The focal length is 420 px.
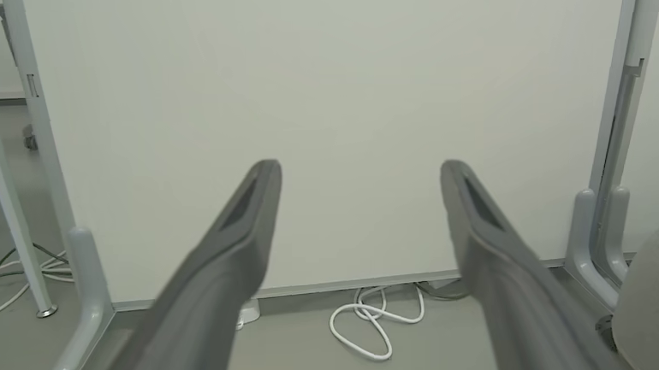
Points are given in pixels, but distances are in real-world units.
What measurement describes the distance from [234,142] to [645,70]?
2.509 feet

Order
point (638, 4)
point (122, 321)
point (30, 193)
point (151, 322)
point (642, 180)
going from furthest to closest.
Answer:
point (30, 193)
point (122, 321)
point (642, 180)
point (638, 4)
point (151, 322)

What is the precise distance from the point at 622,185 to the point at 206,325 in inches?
37.85

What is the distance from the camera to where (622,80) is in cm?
71.3

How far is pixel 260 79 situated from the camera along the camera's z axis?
0.68m

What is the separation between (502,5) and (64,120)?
74.2 centimetres

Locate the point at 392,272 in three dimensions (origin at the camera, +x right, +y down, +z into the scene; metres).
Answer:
(0.130, 0.177, 0.859)

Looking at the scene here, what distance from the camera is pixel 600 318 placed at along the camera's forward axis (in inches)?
30.05

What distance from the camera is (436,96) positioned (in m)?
0.71

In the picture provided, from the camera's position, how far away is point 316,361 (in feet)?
2.60

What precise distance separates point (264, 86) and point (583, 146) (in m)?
0.61

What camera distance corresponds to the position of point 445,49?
673 mm

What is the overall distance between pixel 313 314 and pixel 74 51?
0.64 m

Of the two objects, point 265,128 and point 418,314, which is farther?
point 418,314

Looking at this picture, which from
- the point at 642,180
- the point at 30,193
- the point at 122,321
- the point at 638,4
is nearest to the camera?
the point at 638,4

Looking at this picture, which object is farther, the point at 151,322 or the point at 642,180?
the point at 642,180

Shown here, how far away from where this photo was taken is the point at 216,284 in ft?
0.26

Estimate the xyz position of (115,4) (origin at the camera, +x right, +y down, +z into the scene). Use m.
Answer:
(-0.321, -0.271, 0.628)

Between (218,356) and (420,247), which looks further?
(420,247)

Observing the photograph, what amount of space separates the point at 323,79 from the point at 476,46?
0.880 feet

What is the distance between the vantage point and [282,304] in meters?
0.93

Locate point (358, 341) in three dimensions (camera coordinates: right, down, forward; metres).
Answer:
(0.057, 0.297, 0.821)

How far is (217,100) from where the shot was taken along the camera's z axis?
696 millimetres
